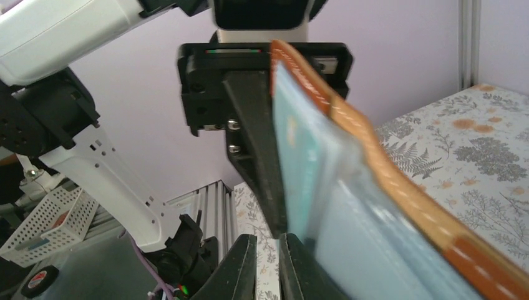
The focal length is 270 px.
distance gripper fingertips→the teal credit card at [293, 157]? About 1.3 inches from the teal credit card at [293, 157].
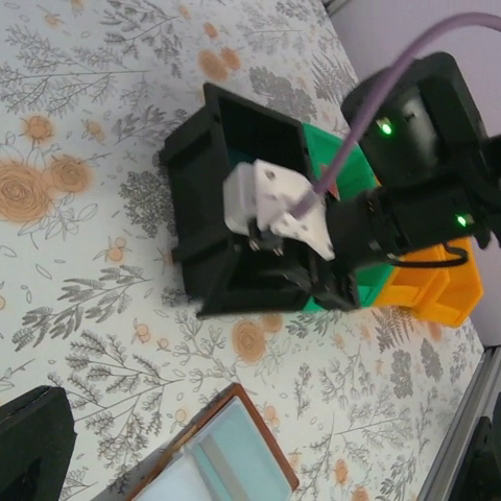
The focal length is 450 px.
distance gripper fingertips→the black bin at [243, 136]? About 13.6 inches from the black bin at [243, 136].
